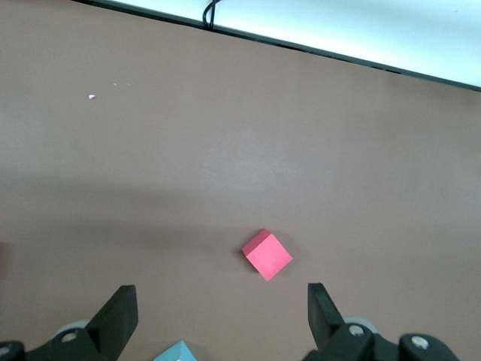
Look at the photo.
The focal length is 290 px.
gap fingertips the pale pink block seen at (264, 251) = 34.3 centimeters
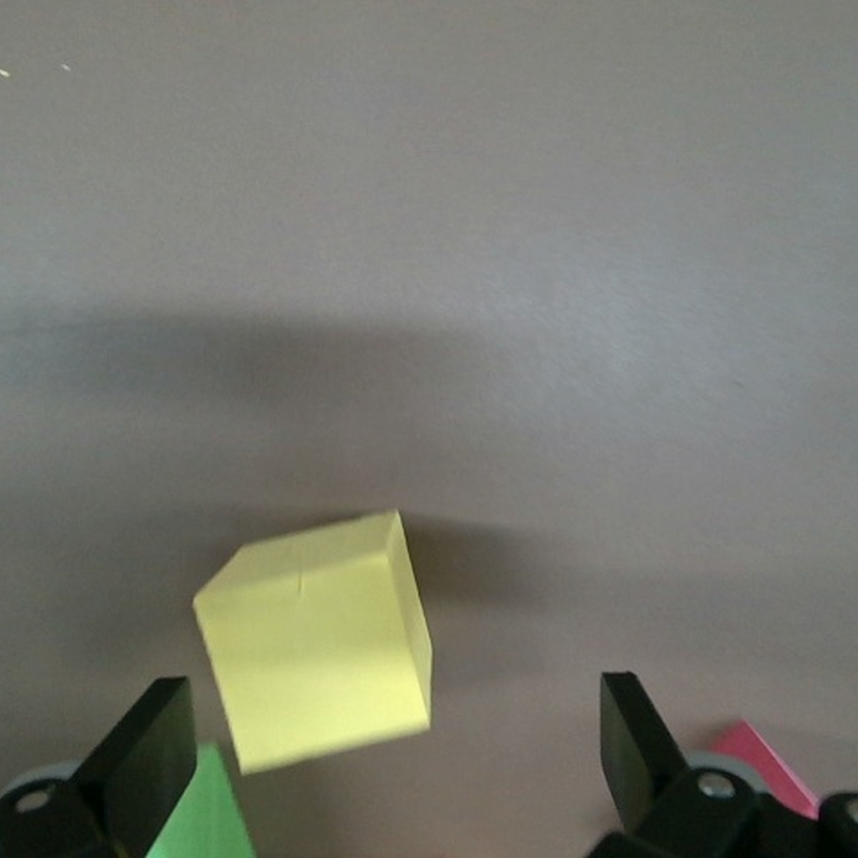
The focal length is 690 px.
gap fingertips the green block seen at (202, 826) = 15.4 centimeters
